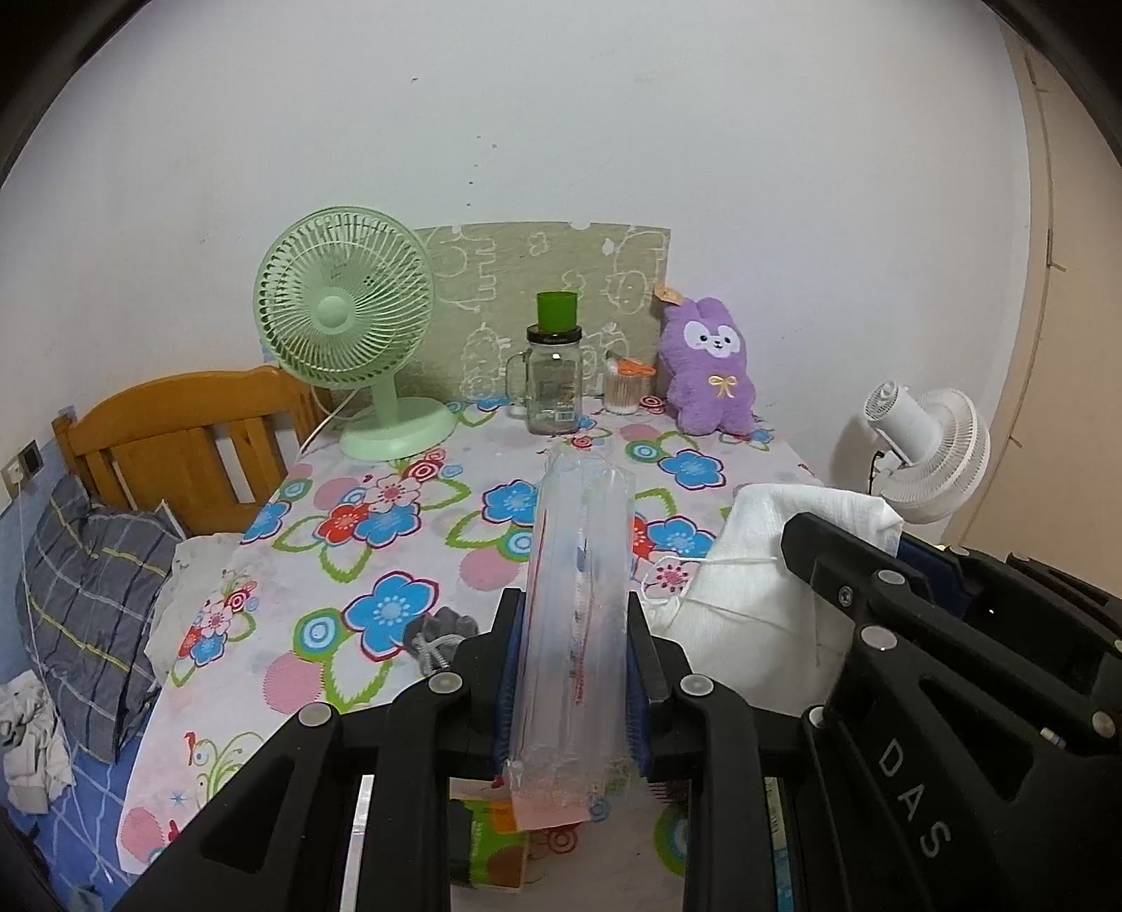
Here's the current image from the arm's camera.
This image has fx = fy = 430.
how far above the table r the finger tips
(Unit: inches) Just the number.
6.7
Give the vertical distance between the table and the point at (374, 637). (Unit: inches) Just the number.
0.0
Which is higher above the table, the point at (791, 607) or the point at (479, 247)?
point at (479, 247)
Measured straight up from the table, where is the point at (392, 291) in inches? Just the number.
8.7
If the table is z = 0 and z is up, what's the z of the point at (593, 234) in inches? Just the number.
10.5
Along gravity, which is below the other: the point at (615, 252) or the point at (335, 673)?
point at (335, 673)
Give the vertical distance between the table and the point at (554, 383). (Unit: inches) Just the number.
3.0
